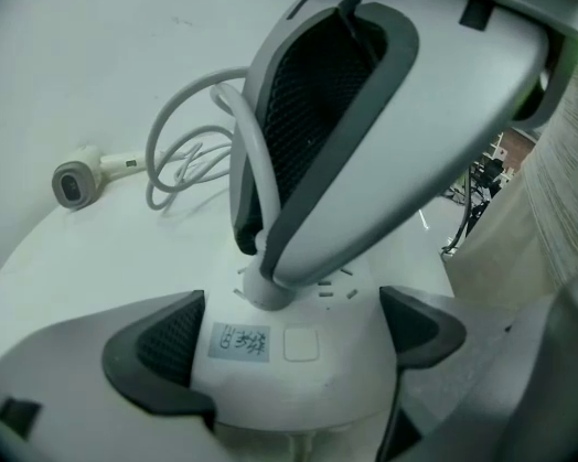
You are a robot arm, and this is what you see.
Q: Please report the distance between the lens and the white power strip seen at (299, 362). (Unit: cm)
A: 5.6 cm
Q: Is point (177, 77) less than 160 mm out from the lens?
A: Nope
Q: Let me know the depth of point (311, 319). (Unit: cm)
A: 6.8 cm
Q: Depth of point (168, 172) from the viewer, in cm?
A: 23.5 cm
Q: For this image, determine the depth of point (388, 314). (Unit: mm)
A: 66 mm
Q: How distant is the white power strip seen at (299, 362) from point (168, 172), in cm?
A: 30.9 cm
